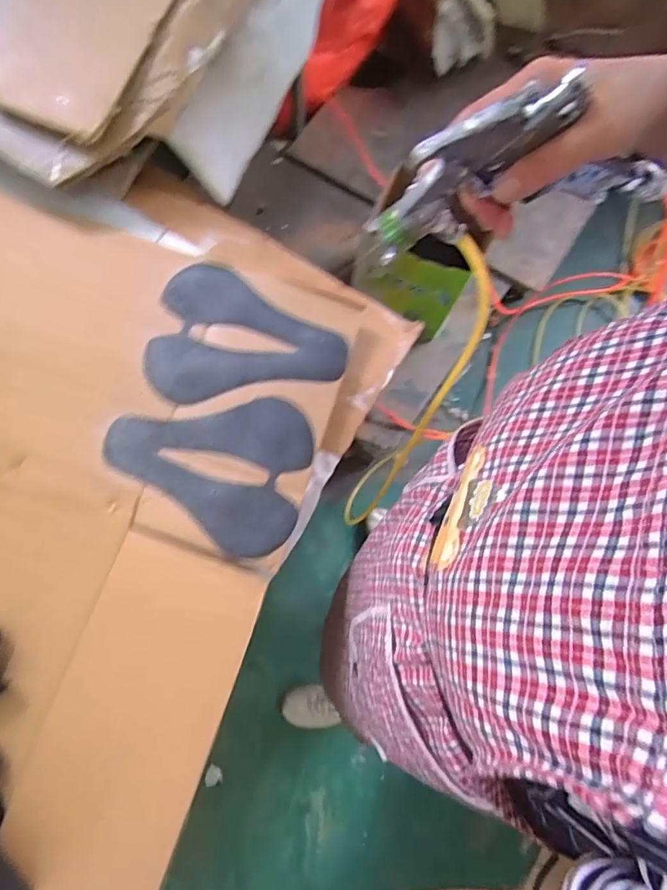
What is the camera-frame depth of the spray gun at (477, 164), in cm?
32.4
